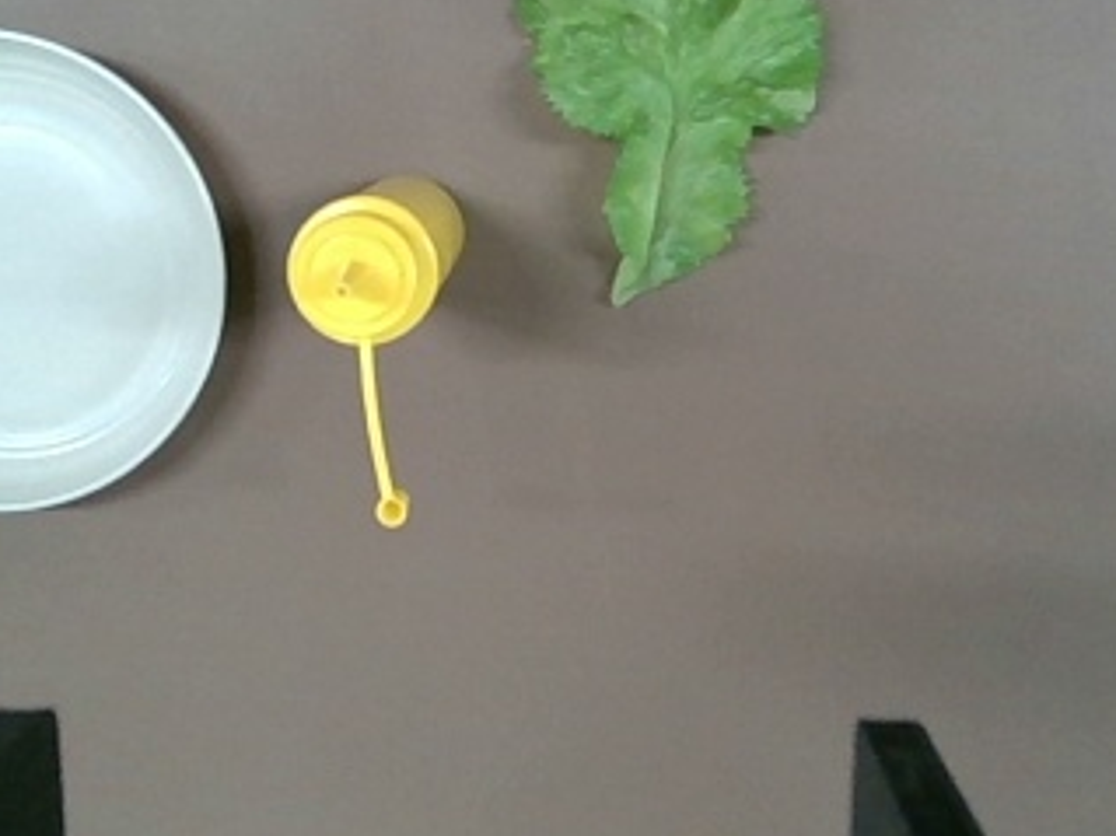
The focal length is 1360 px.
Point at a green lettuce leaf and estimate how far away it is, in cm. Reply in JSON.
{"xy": [669, 15], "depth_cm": 53.7}
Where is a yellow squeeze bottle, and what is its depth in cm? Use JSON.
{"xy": [376, 253], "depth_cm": 41.2}
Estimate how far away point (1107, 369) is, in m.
0.563
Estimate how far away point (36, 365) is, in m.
0.564
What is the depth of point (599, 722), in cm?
58.6
